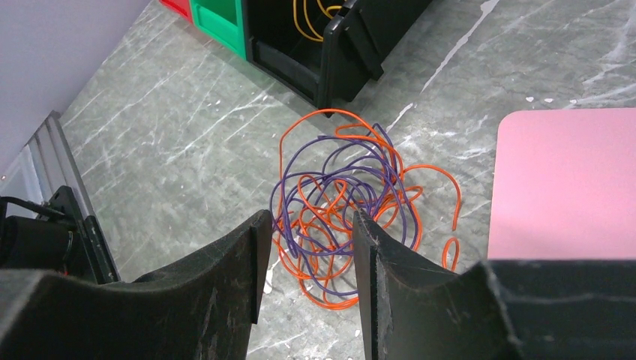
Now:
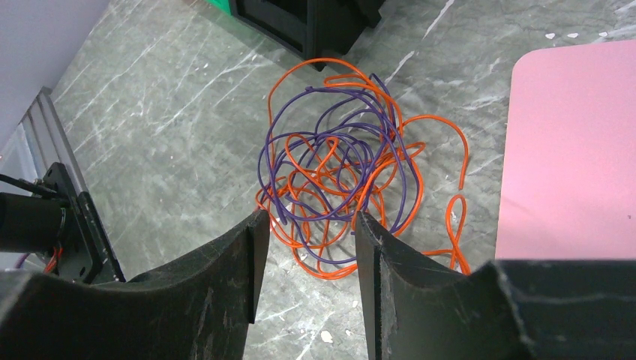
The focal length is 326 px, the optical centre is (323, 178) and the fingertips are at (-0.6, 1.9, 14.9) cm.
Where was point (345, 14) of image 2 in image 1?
[352, 68]
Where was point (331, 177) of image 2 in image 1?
[336, 214]
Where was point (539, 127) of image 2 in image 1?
[521, 177]
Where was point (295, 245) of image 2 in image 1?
[302, 276]
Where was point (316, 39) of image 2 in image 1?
[326, 90]
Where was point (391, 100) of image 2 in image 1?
[392, 148]
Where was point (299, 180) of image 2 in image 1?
[307, 216]
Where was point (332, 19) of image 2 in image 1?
[341, 73]
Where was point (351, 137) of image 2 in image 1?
[356, 179]
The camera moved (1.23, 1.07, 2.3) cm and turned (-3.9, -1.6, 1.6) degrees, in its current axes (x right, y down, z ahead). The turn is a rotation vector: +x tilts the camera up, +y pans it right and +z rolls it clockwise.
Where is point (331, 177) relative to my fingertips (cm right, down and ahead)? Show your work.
Match in image 1: (336, 214)
Lens distortion: small
Corrected for the turn = (336, 214) rotated by (3.9, 1.6, -1.6) degrees = (346, 191)
Disparity in x = 346 - 331 = 15 px
Pixels from centre = 346 - 323 = 23 px
Depth = (focal length * move right - pixels from centre * move ahead) / disparity = (326 * 1.23 - 23 * 2.3) / 15 = (400.98 - 52.9) / 15 = 348.08 / 15 = 23.2 cm
Right of the camera = (x - centre x) * depth / focal length = (331 - 323) * 23.2 / 326 = 0.6 cm
Down from the camera = (y - centre y) * depth / focal length = (177 - 178) * 23.2 / 326 = -0.1 cm
Offset = (right, down, depth) - fingertips = (0.6, -0.1, 23.2) - (-0.6, 1.9, 14.9) = (1.2, -2.0, 8.3) cm
Between the fingers? no
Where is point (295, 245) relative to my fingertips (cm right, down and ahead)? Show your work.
Match in image 1: (302, 276)
Lens distortion: small
Corrected for the turn = (302, 276) rotated by (3.9, 1.6, -1.6) degrees = (314, 253)
Disparity in x = 314 - 295 = 19 px
Pixels from centre = 314 - 323 = -9 px
Depth = (focal length * move right - pixels from centre * move ahead) / disparity = (326 * 1.23 - (-9) * 2.3) / 19 = (400.98 - (-20.7)) / 19 = 421.68 / 19 = 22.2 cm
Right of the camera = (x - centre x) * depth / focal length = (295 - 323) * 22.2 / 326 = -1.9 cm
Down from the camera = (y - centre y) * depth / focal length = (245 - 178) * 22.2 / 326 = 4.6 cm
Offset = (right, down, depth) - fingertips = (-1.9, 4.6, 22.2) - (-0.6, 1.9, 14.9) = (-1.3, 2.7, 7.3) cm
Between the fingers? no
